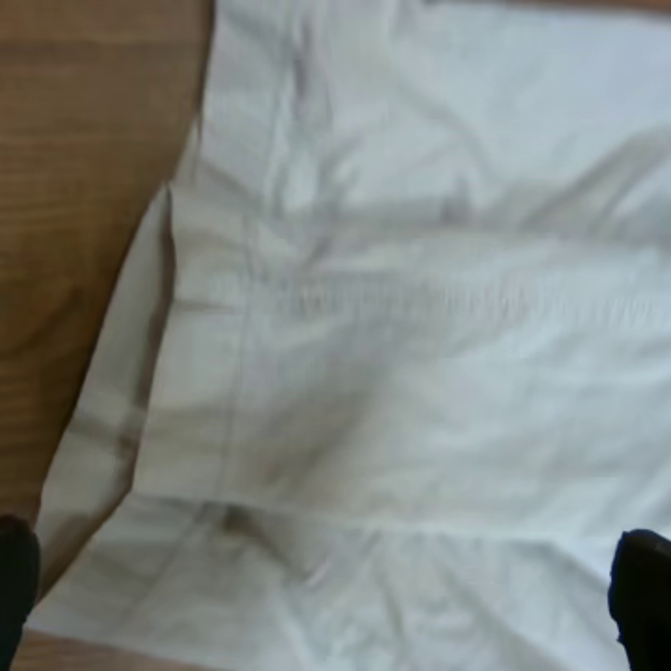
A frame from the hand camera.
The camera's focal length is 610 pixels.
Input: Is the white fabric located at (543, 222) less than 16 inches from where the fingers end? Answer yes or no.
Output: Yes.
